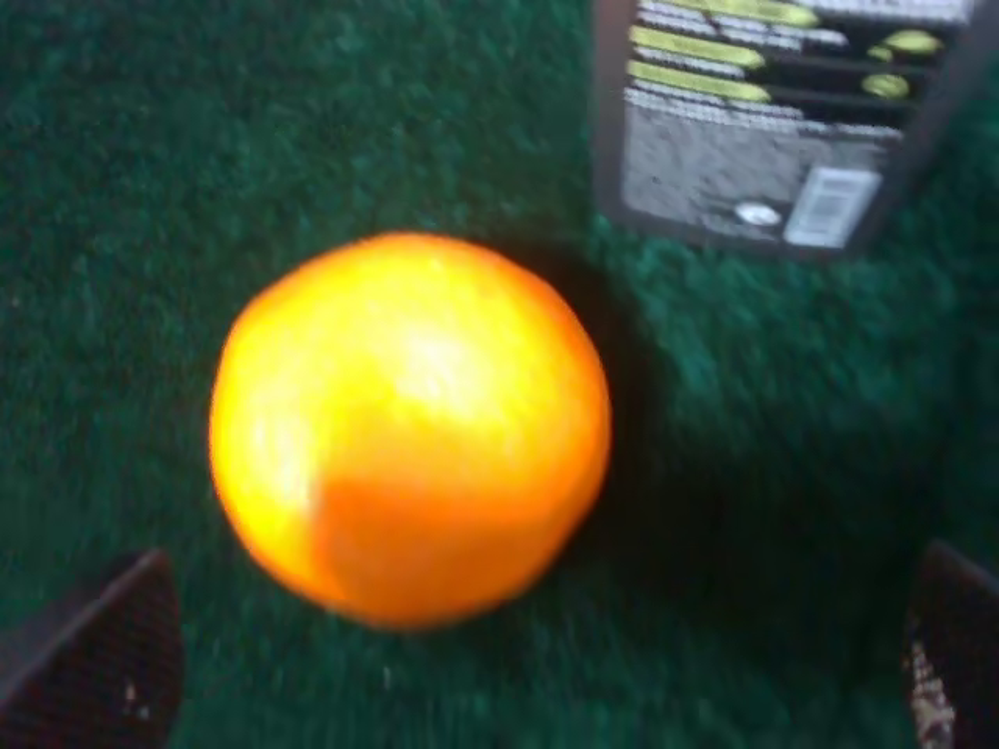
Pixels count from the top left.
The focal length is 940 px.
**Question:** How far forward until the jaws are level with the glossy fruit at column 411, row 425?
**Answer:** approximately 4.2cm

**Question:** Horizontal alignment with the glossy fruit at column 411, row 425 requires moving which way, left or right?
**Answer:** left

